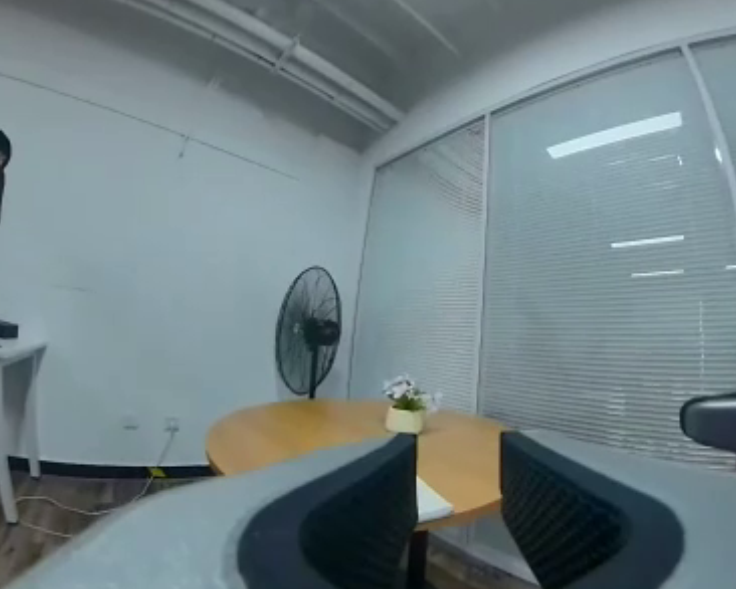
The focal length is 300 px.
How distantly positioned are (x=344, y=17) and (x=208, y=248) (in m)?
1.976

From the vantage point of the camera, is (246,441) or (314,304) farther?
(314,304)

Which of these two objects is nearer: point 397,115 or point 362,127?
point 397,115

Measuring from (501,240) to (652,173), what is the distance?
745mm

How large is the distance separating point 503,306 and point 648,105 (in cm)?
116.1

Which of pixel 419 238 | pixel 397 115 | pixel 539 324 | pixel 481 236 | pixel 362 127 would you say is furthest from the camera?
pixel 362 127

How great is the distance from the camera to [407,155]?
2151mm

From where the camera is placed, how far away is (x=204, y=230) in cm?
196.0

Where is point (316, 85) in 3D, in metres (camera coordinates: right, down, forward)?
(-0.448, -1.508, 2.016)

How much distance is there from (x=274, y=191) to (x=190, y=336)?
3.760ft

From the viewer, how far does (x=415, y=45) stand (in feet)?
7.535

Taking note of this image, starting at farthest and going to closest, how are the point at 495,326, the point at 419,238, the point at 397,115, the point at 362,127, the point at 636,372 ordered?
1. the point at 362,127
2. the point at 397,115
3. the point at 419,238
4. the point at 495,326
5. the point at 636,372

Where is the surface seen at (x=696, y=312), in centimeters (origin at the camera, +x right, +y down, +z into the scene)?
(106.6, 7.3, 62.6)

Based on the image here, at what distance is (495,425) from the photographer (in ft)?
3.367

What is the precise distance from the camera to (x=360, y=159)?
269.7 centimetres

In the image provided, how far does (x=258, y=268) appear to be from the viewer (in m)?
2.153

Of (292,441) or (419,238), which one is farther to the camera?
(419,238)

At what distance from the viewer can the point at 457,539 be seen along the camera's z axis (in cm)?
117.8

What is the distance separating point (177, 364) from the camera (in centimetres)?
182.5

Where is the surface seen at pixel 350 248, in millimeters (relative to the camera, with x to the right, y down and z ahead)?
(-141, -365, 2442)

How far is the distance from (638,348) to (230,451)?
1281 mm

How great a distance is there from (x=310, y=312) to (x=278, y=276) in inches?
18.72

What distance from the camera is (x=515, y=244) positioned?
50.46 inches
